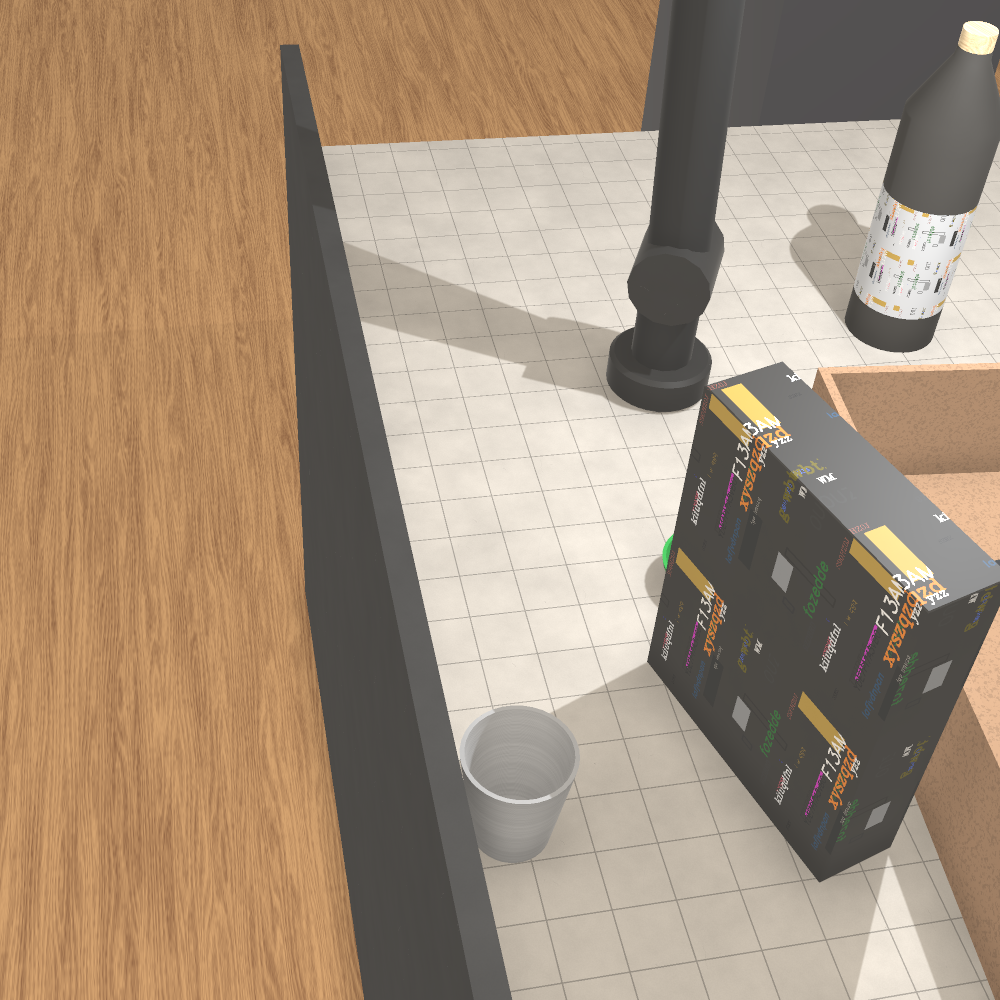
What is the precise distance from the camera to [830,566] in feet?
2.708

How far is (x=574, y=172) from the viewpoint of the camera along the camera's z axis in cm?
158.9

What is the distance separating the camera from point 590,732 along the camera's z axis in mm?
1022

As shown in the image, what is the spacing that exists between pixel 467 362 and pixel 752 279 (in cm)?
33.3

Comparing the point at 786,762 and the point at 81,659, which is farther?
the point at 81,659

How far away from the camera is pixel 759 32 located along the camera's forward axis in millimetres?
2438

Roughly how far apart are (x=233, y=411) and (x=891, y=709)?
1.740 m

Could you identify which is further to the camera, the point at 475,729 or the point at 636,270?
the point at 636,270

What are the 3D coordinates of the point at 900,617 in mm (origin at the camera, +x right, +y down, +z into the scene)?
(221, 65, 781)

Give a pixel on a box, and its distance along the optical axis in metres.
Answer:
(815, 615), 0.854 metres

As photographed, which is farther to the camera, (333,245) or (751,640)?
(333,245)

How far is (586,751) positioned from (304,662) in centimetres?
105.8

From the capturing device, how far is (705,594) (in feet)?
3.164

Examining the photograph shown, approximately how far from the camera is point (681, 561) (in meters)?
0.980

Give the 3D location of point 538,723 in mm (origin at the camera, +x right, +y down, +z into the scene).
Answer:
(25, 147, 930)

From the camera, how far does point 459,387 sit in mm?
1299

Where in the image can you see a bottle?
(928,198)

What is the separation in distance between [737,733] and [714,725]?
1.14 inches

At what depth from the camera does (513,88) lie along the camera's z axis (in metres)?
3.294
